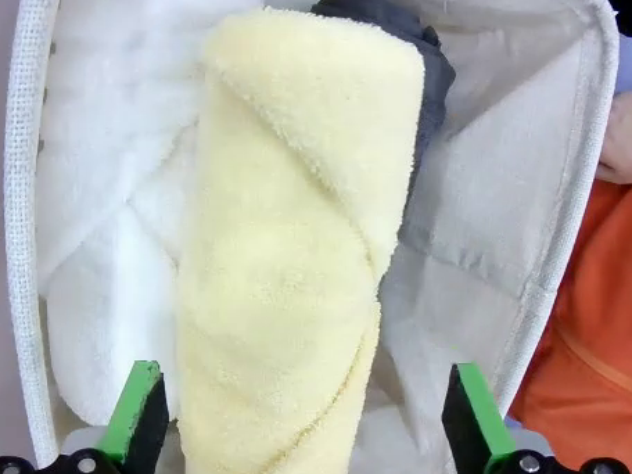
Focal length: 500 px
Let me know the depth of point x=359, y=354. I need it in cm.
The depth is 17.8 centimetres.
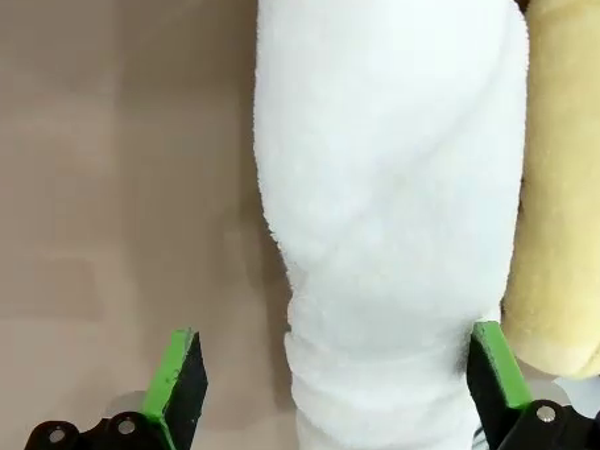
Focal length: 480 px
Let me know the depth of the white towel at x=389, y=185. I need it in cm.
The depth is 12.6 centimetres.
